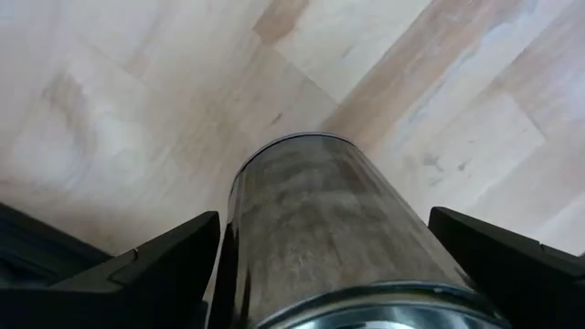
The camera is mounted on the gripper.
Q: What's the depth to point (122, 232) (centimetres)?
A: around 14.6 cm
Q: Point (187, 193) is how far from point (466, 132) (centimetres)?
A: around 13.6 cm
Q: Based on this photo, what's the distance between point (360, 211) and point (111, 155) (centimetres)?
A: around 11.2 cm
